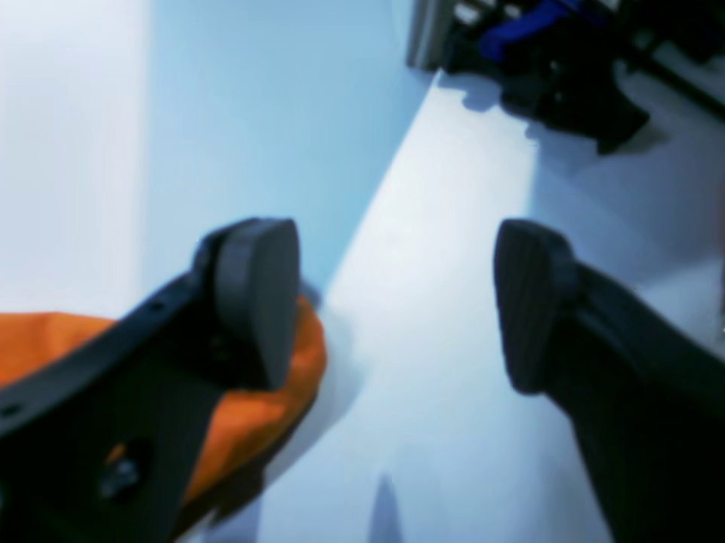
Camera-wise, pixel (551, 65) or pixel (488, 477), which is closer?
Pixel (488, 477).
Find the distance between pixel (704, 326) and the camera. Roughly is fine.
0.23 m.
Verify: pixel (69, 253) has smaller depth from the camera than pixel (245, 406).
No.
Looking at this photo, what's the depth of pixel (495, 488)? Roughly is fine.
0.20 m.
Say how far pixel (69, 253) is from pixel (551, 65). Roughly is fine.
0.30 m.
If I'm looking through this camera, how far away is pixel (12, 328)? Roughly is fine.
0.21 m.
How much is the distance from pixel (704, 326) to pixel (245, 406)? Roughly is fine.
0.26 m.
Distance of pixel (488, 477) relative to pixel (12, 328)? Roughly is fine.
0.24 m.
